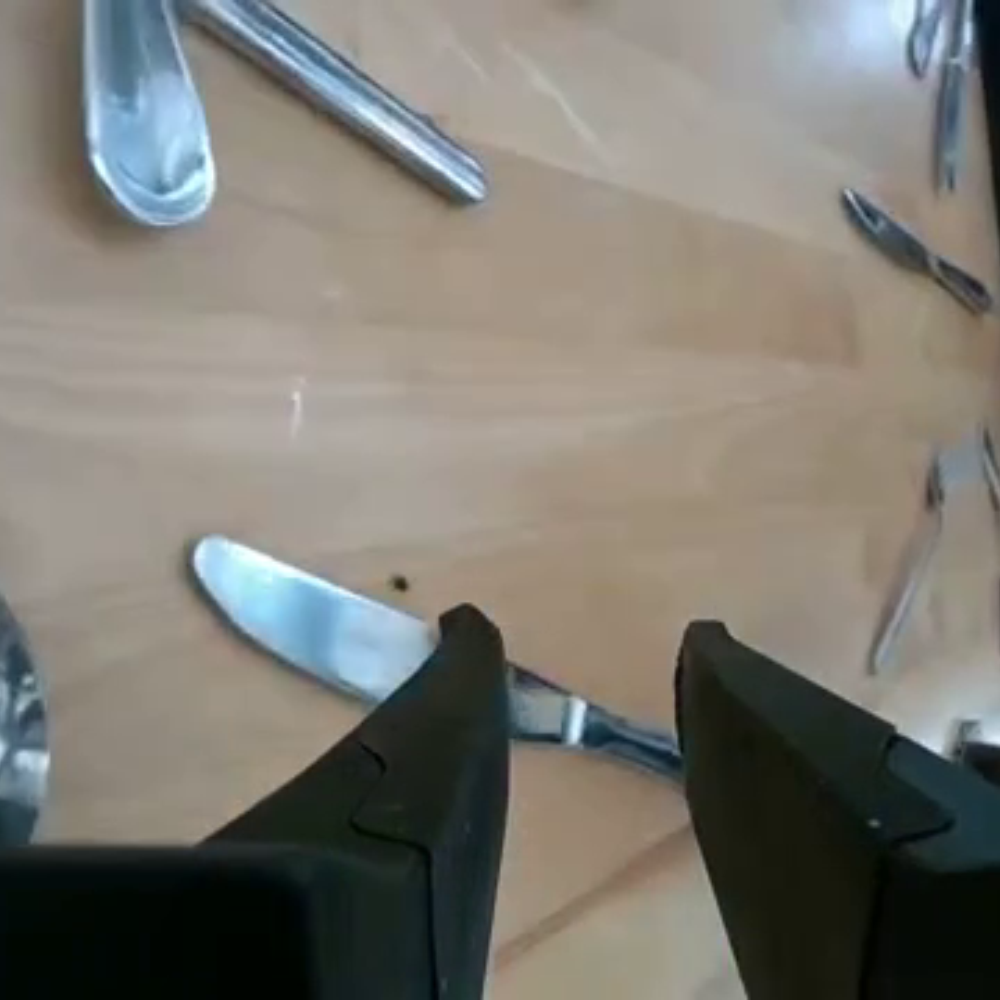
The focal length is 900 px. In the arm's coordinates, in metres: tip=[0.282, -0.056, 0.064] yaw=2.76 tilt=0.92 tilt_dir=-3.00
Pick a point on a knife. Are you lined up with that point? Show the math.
Knife: pixel (334, 626)
Where the gripper would land if it went straight down: (219, 631)
Gap right in the picture ≈ 0.025 m
Gap up in the picture ≈ 0.000 m
Picture right, in the arm's axes = (cos(yaw), sin(yaw)) = (cos(2.76), sin(2.76)) = (-0.928, 0.372)
Picture up, in the arm's axes = (-sin(yaw), cos(yaw)) = (-0.372, -0.928)
Move = gap right × picture right + gap up × picture up = 0.025 × (-0.928, 0.372) + 0.000 × (-0.372, -0.928) = (-0.023, 0.009) m
Goal = tip + move = (0.282, -0.056) + (-0.023, 0.009) = (0.259, -0.047) m
Length of the move = √((-0.023)² + 0.009²) = 0.025 m
Lined up (within 0.02 m)? 0.025 ≥ 0.02, so no
